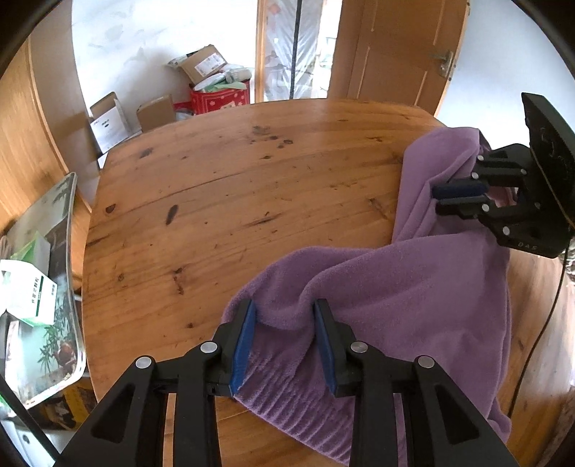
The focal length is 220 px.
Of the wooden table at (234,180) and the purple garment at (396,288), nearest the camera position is the purple garment.
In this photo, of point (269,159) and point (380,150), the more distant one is point (380,150).
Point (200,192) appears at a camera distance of 19.1 cm.
